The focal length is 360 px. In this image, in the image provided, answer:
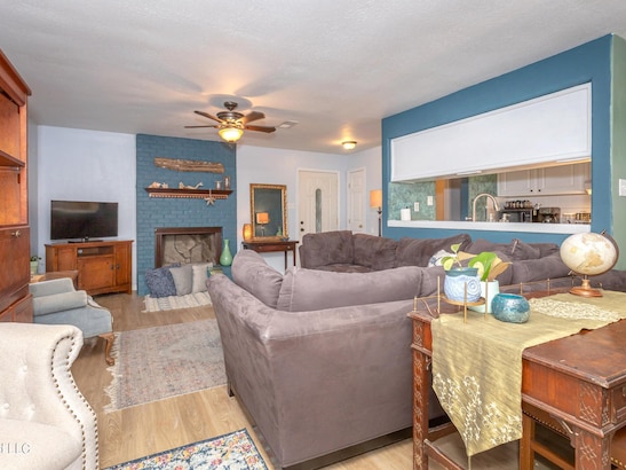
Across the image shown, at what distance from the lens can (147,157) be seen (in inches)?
230

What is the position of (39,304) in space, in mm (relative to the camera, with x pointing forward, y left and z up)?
(2567, 1998, -506)

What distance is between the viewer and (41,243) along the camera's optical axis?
206 inches

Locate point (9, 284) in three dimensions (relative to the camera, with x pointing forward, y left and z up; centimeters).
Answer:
(172, 149, -24)

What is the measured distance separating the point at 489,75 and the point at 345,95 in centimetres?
144

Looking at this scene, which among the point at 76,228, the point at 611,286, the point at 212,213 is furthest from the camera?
the point at 212,213

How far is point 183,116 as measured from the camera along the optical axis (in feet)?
15.6

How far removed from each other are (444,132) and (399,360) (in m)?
3.22

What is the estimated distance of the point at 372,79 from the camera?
11.8 feet

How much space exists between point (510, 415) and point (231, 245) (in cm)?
587

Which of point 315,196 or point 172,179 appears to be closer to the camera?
point 172,179

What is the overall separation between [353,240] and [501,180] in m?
2.84

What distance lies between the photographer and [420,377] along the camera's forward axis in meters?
1.54

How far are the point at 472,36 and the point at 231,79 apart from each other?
2.13m

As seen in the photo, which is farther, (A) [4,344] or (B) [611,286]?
(B) [611,286]

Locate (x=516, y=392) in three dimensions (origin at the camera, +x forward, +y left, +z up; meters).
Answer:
(1.10, -0.61, -0.47)

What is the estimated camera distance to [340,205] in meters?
8.02

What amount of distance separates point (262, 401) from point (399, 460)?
29.3 inches

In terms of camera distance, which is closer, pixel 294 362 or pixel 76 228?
pixel 294 362

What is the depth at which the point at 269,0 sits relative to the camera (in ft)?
7.38

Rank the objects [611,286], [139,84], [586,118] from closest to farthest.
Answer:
1. [611,286]
2. [586,118]
3. [139,84]

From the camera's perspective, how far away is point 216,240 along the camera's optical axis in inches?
253

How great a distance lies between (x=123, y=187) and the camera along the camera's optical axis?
5757 millimetres
